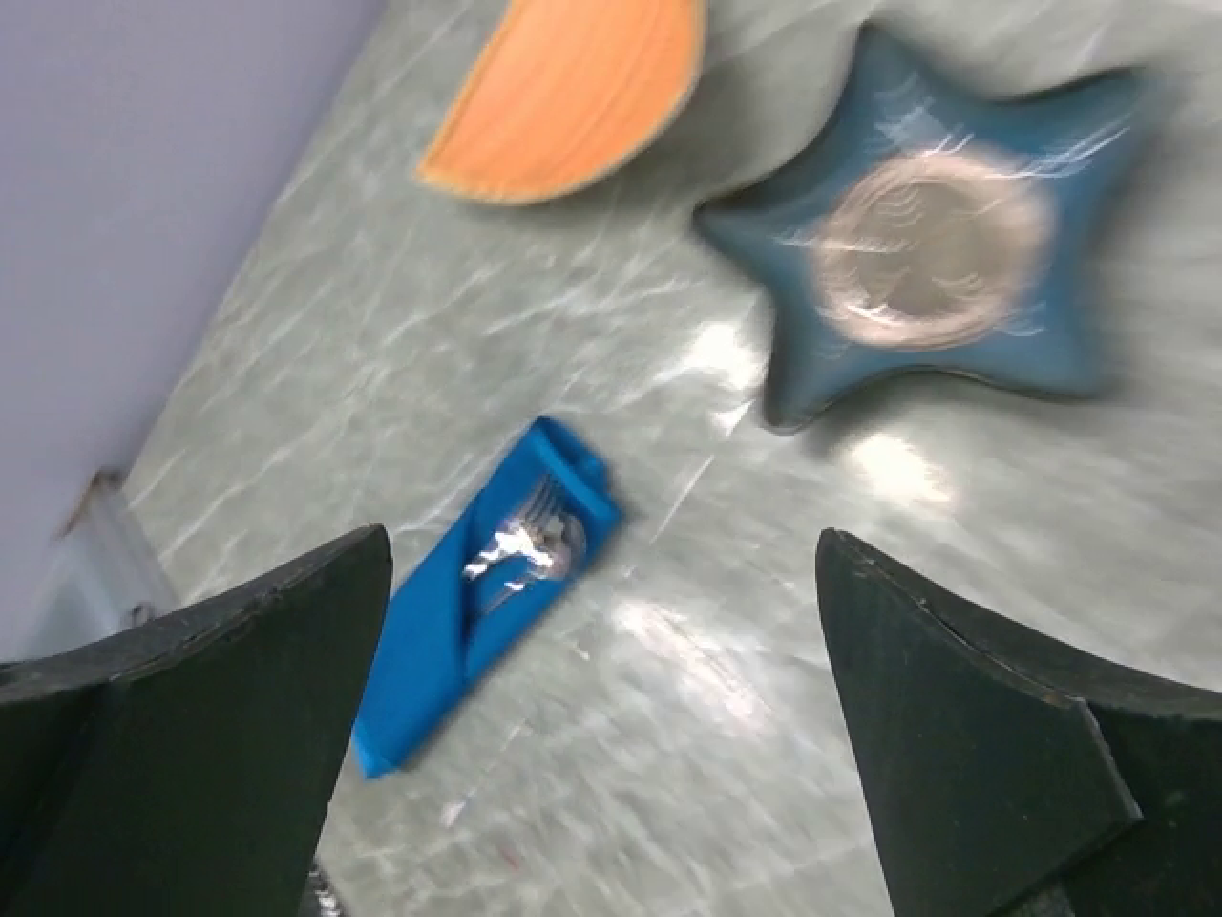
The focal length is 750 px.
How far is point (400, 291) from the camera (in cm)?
57.7
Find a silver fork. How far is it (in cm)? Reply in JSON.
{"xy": [516, 539], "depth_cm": 46.6}
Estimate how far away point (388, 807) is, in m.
0.496
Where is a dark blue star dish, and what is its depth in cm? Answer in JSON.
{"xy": [919, 239], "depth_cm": 37.7}
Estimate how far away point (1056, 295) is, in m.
0.325
